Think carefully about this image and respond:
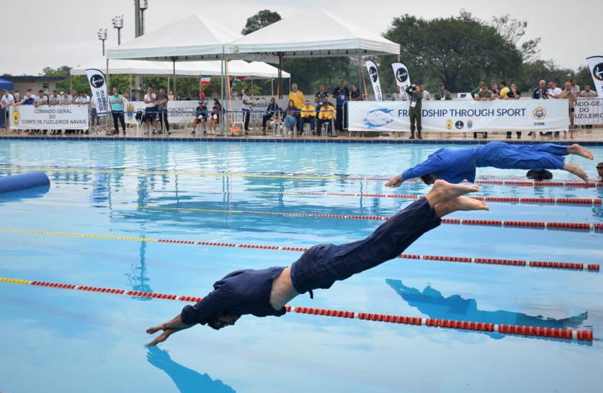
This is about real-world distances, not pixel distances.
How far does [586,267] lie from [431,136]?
14657mm

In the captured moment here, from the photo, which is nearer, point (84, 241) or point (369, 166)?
point (84, 241)

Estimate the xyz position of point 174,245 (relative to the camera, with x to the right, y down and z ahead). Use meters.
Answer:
(-1.30, 0.50, 7.49)

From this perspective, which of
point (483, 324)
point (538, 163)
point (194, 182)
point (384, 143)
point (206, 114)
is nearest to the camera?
point (483, 324)

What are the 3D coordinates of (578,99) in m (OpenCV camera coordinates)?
(7.24, -2.54, 18.78)

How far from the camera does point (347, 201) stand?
10.2 metres

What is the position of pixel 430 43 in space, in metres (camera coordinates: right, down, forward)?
(9.24, -10.94, 51.64)

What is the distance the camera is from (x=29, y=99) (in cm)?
2552

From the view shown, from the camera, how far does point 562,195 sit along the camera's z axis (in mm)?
10464

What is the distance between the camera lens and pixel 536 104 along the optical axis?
18879 millimetres

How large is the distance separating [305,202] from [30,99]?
1845 centimetres

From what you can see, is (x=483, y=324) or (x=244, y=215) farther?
(x=244, y=215)

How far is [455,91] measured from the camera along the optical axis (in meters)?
53.0

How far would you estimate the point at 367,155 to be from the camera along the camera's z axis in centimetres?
1722

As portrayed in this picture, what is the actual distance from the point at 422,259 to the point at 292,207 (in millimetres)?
3237

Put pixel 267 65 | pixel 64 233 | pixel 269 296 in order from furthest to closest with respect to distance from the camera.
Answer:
pixel 267 65 → pixel 64 233 → pixel 269 296

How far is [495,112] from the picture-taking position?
1918cm

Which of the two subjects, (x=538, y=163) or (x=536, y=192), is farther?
(x=536, y=192)

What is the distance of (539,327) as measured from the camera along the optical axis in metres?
4.82

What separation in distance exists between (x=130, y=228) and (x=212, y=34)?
15684 mm

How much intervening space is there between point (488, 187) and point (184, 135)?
46.3ft

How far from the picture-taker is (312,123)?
22284 millimetres

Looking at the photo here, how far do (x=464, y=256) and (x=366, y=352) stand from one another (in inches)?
108
